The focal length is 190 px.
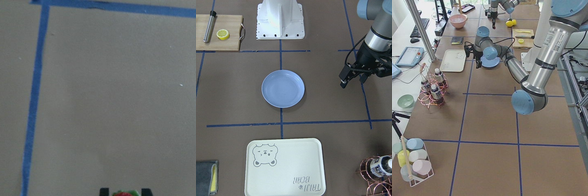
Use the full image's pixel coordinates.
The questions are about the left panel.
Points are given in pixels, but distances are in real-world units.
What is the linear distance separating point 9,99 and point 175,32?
8.57 inches

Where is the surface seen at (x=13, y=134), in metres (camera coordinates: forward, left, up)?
(0.239, 0.104, -0.045)

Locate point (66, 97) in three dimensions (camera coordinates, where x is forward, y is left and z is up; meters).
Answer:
(0.232, 0.038, 0.001)

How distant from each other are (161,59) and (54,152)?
0.555 ft

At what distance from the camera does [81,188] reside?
0.226 meters

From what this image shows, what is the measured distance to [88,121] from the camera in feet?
0.745

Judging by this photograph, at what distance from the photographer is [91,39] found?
230 millimetres

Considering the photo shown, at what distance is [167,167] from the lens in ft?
0.698

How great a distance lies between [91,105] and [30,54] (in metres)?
0.099

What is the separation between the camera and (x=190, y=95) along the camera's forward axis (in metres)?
0.212

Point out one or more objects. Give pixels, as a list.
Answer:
- strawberry (123, 193)

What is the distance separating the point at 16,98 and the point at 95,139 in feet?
0.360

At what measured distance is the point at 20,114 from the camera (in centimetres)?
23.9

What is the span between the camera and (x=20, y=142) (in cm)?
23.8

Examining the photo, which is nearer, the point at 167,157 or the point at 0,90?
the point at 167,157

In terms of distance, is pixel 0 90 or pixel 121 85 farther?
pixel 0 90

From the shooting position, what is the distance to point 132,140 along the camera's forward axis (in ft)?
0.719
